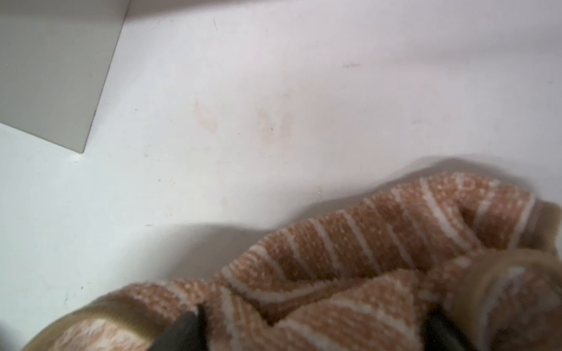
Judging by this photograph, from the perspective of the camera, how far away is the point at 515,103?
0.113m

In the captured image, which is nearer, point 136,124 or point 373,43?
point 373,43

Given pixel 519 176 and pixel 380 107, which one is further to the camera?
pixel 380 107

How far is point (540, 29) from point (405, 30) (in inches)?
2.31

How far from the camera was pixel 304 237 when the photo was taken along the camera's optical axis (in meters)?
0.108

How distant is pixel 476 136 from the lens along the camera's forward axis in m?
0.115

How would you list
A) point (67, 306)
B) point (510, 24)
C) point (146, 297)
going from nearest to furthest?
1. point (146, 297)
2. point (510, 24)
3. point (67, 306)

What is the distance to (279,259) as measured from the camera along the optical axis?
10.7 cm

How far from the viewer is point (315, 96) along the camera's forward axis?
14.4cm

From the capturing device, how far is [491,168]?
110mm

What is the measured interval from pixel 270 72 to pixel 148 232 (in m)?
0.102

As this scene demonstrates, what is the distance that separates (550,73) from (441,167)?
61 millimetres

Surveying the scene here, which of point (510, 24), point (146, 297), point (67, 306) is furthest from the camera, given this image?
point (67, 306)

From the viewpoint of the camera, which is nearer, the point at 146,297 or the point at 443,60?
the point at 146,297

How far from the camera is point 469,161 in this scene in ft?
0.370

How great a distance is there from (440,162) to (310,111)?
0.065 m

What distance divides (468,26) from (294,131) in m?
0.097

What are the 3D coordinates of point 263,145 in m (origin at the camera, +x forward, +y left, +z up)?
(0.145, 0.008, 0.015)

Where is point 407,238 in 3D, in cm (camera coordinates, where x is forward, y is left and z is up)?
(10.0, -4.7, -2.1)

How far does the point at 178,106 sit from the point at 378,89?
113 millimetres

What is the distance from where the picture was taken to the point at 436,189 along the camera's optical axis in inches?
3.92

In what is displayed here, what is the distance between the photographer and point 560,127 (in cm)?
10.5

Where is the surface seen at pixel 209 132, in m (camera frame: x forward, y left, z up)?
(0.158, 0.038, 0.022)
